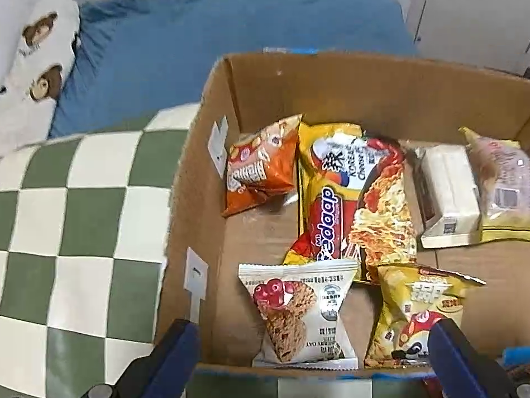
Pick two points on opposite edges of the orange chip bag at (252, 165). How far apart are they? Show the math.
Actual size ≈ 5.9 cm
Edges: (227, 163), (294, 169)
Size in pixels = √((294 − 227)² + (169 − 163)²) = 67 px
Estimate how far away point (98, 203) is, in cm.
29.3
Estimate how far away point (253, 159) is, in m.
0.27
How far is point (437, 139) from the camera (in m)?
0.34
